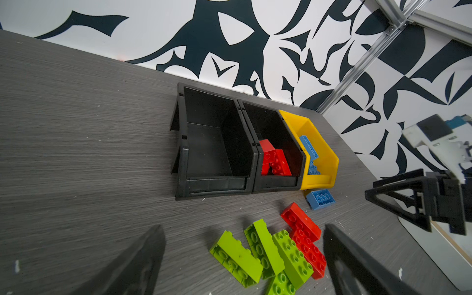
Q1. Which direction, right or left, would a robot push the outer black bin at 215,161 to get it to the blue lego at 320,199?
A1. Right

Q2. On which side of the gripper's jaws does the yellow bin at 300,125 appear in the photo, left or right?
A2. Right

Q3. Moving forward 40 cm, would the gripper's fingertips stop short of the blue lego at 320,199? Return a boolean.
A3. False

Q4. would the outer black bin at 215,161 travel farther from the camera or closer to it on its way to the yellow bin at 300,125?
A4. Farther

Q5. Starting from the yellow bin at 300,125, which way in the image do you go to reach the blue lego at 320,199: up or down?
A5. Down

